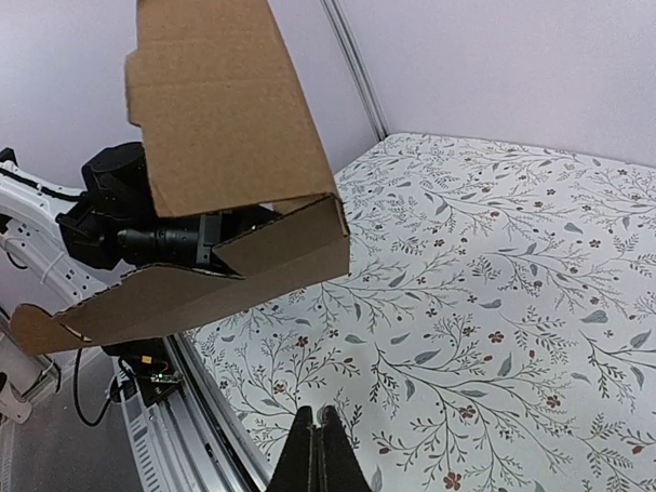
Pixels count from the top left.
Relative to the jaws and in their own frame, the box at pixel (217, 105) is 2.8 centimetres to the left, 7.8 centimetres up and 4.3 centimetres forward.
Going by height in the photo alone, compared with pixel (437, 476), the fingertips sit higher.
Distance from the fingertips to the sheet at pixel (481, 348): 34.0 centimetres.
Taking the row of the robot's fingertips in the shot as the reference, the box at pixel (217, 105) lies above it.
